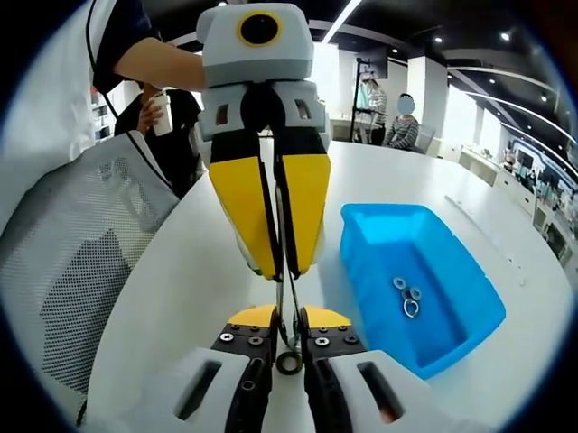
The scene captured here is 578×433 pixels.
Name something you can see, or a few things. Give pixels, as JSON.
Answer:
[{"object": "tweezers", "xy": [280, 303]}]

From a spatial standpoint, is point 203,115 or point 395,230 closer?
point 203,115

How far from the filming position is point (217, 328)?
128 millimetres

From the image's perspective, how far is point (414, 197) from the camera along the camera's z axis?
33.2 centimetres

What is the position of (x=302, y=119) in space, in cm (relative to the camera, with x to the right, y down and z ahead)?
(0.7, -5.5, 9.2)

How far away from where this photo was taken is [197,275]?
0.172 metres

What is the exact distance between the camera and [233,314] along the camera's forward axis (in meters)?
0.141

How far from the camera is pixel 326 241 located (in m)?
0.221

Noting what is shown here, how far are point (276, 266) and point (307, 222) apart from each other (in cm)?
1.9

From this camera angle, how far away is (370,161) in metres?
0.503

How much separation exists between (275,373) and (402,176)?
497 mm

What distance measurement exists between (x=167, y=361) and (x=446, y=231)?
0.957ft

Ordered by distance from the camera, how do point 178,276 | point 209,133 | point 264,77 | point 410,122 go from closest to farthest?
point 209,133, point 264,77, point 178,276, point 410,122

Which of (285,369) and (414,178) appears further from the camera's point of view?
(414,178)

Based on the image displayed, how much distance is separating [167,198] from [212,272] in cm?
19.0

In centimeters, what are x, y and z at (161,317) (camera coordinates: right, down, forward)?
(-11.6, 8.6, 12.6)

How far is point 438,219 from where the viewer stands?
0.173 m
